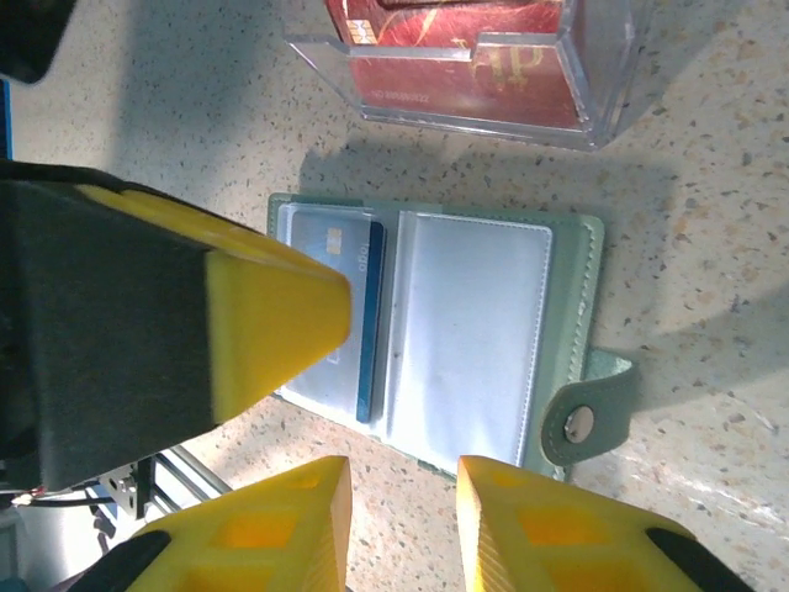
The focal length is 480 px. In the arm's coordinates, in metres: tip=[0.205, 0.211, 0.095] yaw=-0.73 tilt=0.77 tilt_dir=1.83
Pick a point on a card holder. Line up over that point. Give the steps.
Card holder: at (469, 321)
Going straight down, the gripper lands at: (557, 395)
Offset right in the picture: about -0.031 m
Offset up in the picture: about 0.022 m
Picture right, in the arm's axes = (cos(yaw), sin(yaw)) = (cos(-0.73), sin(-0.73)) = (0.745, -0.667)
Picture up, in the arm's axes = (-sin(yaw), cos(yaw)) = (0.667, 0.745)
Move = offset right * picture right + offset up * picture up = -0.031 * (0.745, -0.667) + 0.022 * (0.667, 0.745) = (-0.008, 0.037) m
Target = tip + move = (0.205, 0.211) + (-0.008, 0.037) = (0.197, 0.248) m
Distance to move = sqrt((-0.008)^2 + 0.037^2) = 0.038 m
Already lined up (within 0.02 m)? 0.038 >= 0.02, so no
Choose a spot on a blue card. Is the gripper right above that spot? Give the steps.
Blue card: at (370, 321)
Going straight down, the gripper lands at: (557, 395)
Offset right in the picture: about -0.077 m
Offset up in the picture: about 0.020 m
Picture right, in the arm's axes = (cos(yaw), sin(yaw)) = (cos(-0.73), sin(-0.73)) = (0.745, -0.667)
Picture up, in the arm's axes = (-sin(yaw), cos(yaw)) = (0.667, 0.745)
Move = offset right * picture right + offset up * picture up = -0.077 * (0.745, -0.667) + 0.020 * (0.667, 0.745) = (-0.044, 0.066) m
Target = tip + move = (0.205, 0.211) + (-0.044, 0.066) = (0.161, 0.277) m
Distance to move = sqrt((-0.044)^2 + 0.066^2) = 0.079 m
Lined up (within 0.02 m)? 0.079 >= 0.02, so no
